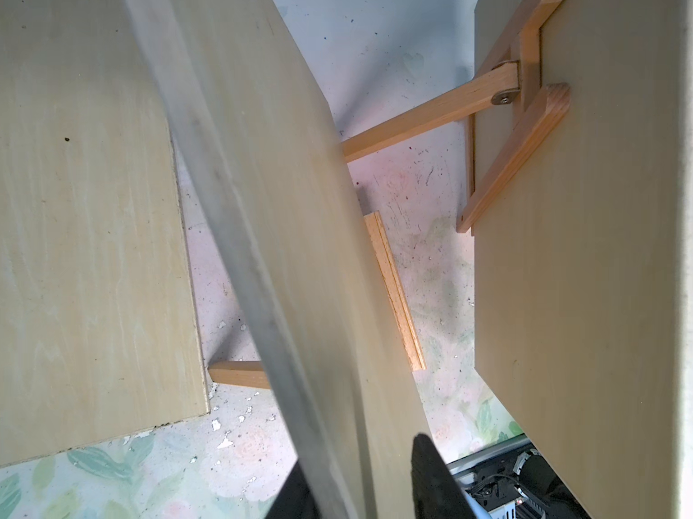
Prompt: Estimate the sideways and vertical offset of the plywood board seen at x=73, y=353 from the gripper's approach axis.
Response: Left by 29.4 cm; down by 11.8 cm.

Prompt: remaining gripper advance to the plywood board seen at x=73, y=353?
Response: 17.2 cm.

